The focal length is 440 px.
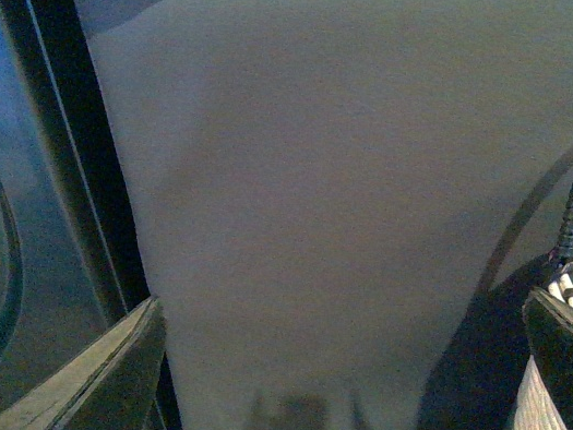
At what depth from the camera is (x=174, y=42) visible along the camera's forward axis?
10.36 inches

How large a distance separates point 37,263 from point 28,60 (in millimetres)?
149

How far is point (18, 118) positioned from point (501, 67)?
0.30 metres

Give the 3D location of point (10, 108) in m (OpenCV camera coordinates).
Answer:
(-0.169, -0.065, 0.267)

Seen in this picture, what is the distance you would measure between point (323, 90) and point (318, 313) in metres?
0.19

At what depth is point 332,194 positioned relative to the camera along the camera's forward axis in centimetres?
31.4

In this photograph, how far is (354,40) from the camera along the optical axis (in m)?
0.26

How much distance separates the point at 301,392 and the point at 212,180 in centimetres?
23.7

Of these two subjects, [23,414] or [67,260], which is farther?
[67,260]

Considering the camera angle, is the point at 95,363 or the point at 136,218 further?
the point at 136,218

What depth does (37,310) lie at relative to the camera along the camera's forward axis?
0.35 metres

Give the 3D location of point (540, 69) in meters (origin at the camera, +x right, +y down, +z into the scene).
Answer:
(0.160, -0.092, 0.265)

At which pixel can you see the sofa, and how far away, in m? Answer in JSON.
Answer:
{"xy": [310, 189], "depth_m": 0.312}

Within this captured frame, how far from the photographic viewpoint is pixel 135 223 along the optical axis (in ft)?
1.11

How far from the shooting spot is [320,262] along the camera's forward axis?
345 mm

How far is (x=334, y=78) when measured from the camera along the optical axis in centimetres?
27.1

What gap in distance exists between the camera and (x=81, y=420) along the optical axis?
0.235 ft

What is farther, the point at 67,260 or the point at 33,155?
the point at 67,260
